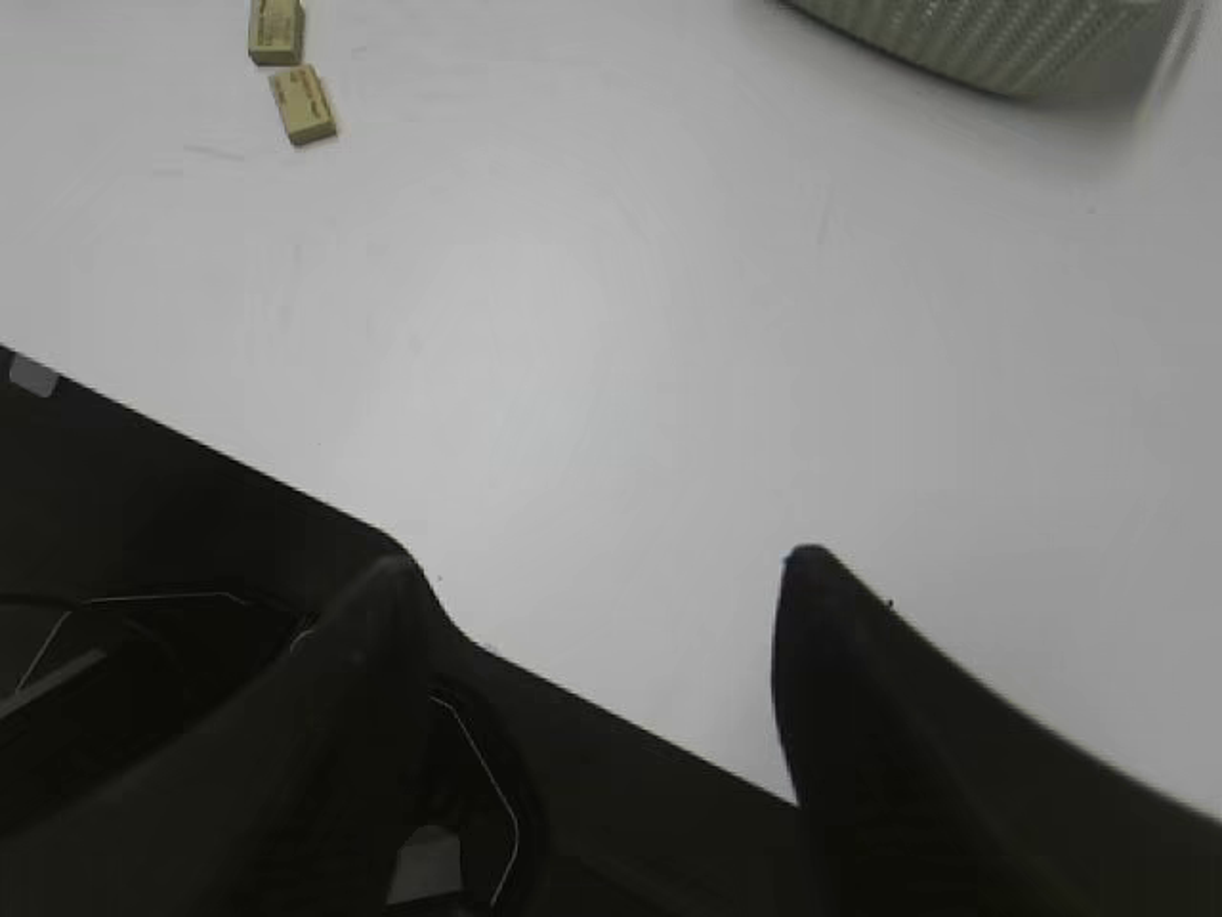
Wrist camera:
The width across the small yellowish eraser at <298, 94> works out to 2.1 cm.
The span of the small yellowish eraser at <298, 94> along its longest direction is 3.5 cm.
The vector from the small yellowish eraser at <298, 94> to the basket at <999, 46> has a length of 30.9 cm.
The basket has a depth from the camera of 40.4 cm.
